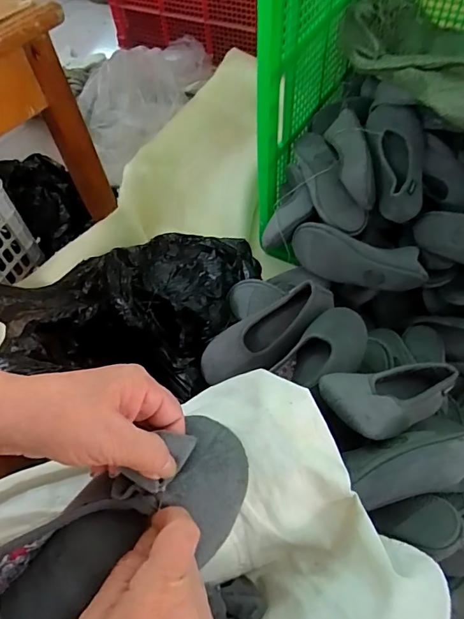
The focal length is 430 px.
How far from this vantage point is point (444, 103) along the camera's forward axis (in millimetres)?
711

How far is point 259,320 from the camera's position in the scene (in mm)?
714

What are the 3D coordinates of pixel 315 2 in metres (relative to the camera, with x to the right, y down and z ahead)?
(0.141, -0.517, 0.730)

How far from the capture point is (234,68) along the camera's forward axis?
1350mm

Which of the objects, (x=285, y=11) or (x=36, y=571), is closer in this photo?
(x=36, y=571)

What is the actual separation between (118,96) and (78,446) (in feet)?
4.113

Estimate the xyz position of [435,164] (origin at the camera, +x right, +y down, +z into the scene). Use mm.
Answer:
(373, -265, 794)

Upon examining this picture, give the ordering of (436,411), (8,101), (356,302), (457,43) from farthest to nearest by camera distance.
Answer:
(457,43), (356,302), (436,411), (8,101)

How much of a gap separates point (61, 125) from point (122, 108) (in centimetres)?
67.8

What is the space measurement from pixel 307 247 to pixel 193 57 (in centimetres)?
94.1

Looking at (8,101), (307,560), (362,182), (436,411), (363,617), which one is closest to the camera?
(363,617)

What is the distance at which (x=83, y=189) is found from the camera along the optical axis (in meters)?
0.756

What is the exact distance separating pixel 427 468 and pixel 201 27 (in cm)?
141.2

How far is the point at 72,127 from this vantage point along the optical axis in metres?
0.650

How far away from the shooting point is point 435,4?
37.35 inches

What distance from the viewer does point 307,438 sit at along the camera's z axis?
35.1 cm

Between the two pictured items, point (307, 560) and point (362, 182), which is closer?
point (307, 560)

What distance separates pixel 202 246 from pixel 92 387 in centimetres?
58.0

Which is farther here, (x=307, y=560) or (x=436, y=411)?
(x=436, y=411)

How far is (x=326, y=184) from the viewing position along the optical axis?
0.799 metres

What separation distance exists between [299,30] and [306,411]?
653mm

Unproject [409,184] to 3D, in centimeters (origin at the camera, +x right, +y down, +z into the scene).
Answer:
(29.6, -20.9, 72.2)

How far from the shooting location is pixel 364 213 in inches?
30.41
